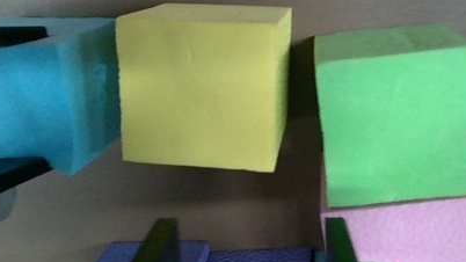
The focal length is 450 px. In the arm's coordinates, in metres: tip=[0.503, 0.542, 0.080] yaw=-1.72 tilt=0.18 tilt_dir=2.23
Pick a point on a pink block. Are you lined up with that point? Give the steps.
Pink block: pixel (423, 238)
Where the gripper would land: (278, 149)
Error right in the picture ≈ 0.065 m
Error up in the picture ≈ -0.008 m
Picture right, in the arm's axes = (cos(yaw), sin(yaw)) = (cos(-1.72), sin(-1.72)) = (-0.149, -0.989)
Picture up, in the arm's axes = (-sin(yaw), cos(yaw)) = (0.989, -0.149)
Move = error right * picture right + error up * picture up = 0.065 * (-0.149, -0.989) + (-0.008) * (0.989, -0.149) = (-0.018, -0.063) m
Goal = tip + move = (0.503, 0.542) + (-0.018, -0.063) = (0.485, 0.479) m
Distance to move = sqrt((-0.018)^2 + (-0.063)^2) = 0.066 m
Lined up (within 0.02 m)? 0.066 >= 0.02, so no
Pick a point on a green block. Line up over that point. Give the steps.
Green block: pixel (398, 89)
Where the gripper would land: (278, 149)
Error right in the picture ≈ 0.052 m
Error up in the picture ≈ 0.052 m
Picture right, in the arm's axes = (cos(yaw), sin(yaw)) = (cos(-1.72), sin(-1.72)) = (-0.149, -0.989)
Picture up, in the arm's axes = (-sin(yaw), cos(yaw)) = (0.989, -0.149)
Move = error right * picture right + error up * picture up = 0.052 * (-0.149, -0.989) + 0.052 * (0.989, -0.149) = (0.044, -0.059) m
Goal = tip + move = (0.503, 0.542) + (0.044, -0.059) = (0.547, 0.483) m
Distance to move = sqrt(0.044^2 + (-0.059)^2) = 0.074 m
Already lined up (within 0.02 m)? 0.074 >= 0.02, so no
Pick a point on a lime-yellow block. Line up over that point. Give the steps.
Lime-yellow block: pixel (202, 67)
Where the gripper would land: (278, 149)
Error right in the picture ≈ -0.021 m
Error up in the picture ≈ 0.060 m
Picture right, in the arm's axes = (cos(yaw), sin(yaw)) = (cos(-1.72), sin(-1.72)) = (-0.149, -0.989)
Picture up, in the arm's axes = (-sin(yaw), cos(yaw)) = (0.989, -0.149)
Move = error right * picture right + error up * picture up = -0.021 * (-0.149, -0.989) + 0.060 * (0.989, -0.149) = (0.062, 0.012) m
Goal = tip + move = (0.503, 0.542) + (0.062, 0.012) = (0.565, 0.554) m
Distance to move = sqrt(0.062^2 + 0.012^2) = 0.063 m
Already lined up (within 0.02 m)? 0.063 >= 0.02, so no
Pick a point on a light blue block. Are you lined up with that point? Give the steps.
Light blue block: pixel (42, 96)
Where the gripper would land: (278, 149)
Error right in the picture ≈ -0.091 m
Error up in the picture ≈ 0.046 m
Picture right, in the arm's axes = (cos(yaw), sin(yaw)) = (cos(-1.72), sin(-1.72)) = (-0.149, -0.989)
Picture up, in the arm's axes = (-sin(yaw), cos(yaw)) = (0.989, -0.149)
Move = error right * picture right + error up * picture up = -0.091 * (-0.149, -0.989) + 0.046 * (0.989, -0.149) = (0.059, 0.083) m
Goal = tip + move = (0.503, 0.542) + (0.059, 0.083) = (0.562, 0.625) m
Distance to move = sqrt(0.059^2 + 0.083^2) = 0.102 m
Lined up (within 0.02 m)? 0.102 >= 0.02, so no
